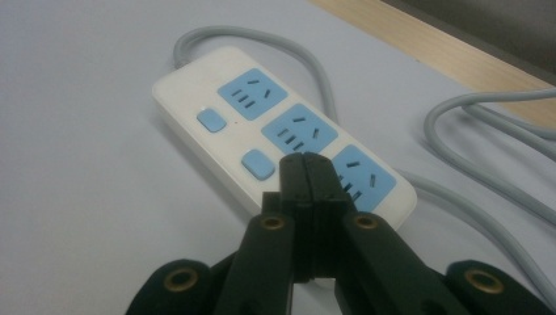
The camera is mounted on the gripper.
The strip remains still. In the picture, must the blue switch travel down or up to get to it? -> up
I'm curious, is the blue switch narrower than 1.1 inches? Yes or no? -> yes
